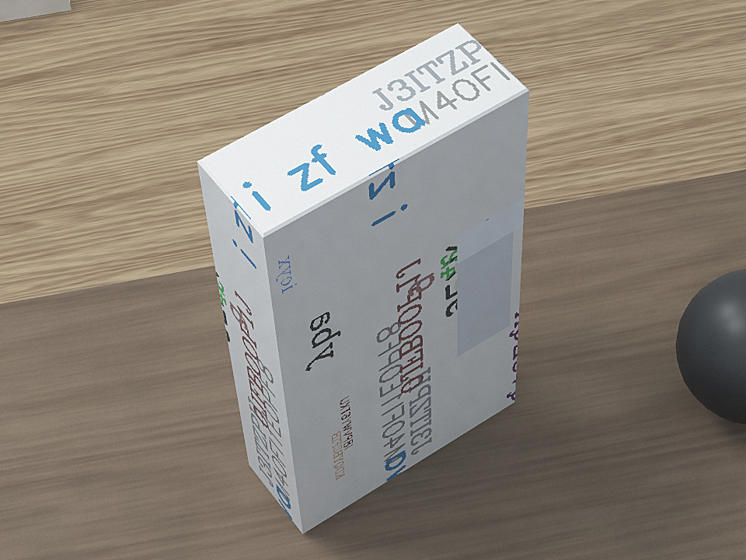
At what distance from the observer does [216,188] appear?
0.529 m

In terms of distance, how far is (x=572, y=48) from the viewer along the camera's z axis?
2034mm

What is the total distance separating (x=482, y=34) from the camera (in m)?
2.052

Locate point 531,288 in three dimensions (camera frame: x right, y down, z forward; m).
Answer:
(0.062, 0.003, 0.713)

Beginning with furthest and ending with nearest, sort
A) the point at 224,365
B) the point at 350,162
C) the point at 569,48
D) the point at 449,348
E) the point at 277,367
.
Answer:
the point at 569,48, the point at 224,365, the point at 449,348, the point at 277,367, the point at 350,162

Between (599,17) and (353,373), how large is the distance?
60.15 inches

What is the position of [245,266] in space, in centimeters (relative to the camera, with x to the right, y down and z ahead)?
(-3.8, -0.4, 54.3)

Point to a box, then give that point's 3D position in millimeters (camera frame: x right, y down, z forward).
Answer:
(372, 271), at (0, -3, 560)

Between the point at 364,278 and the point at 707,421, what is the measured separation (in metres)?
0.178

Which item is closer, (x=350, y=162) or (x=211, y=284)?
(x=350, y=162)

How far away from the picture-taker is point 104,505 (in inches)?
25.96

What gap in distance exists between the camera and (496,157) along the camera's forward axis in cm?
55.9

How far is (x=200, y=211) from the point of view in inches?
75.12

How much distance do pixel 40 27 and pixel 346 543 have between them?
5.040 ft

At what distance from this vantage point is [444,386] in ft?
2.093

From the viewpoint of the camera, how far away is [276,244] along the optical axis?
52.0 centimetres

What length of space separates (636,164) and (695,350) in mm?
1302

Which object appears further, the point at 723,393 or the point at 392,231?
the point at 723,393
